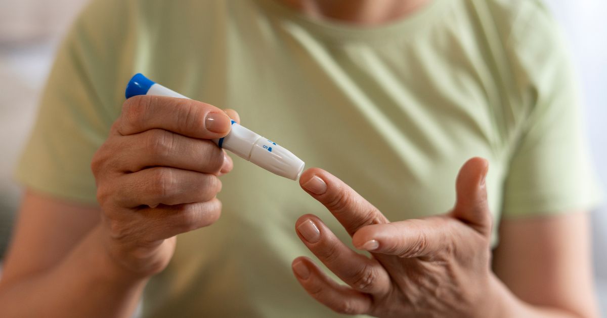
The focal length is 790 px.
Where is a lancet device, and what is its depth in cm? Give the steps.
Location: (234, 138)
Endpoints: (131, 79), (301, 173)
Size in the image = √((301 - 131)² + (173 - 79)²) = 194 px
Actual size ≈ 10.2 cm
Distance = focal length × actual size / size in the image = 790 × 10.2 / 194 = 41.5 cm
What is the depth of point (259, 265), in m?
0.54
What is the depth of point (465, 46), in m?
0.58
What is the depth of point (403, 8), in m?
0.59
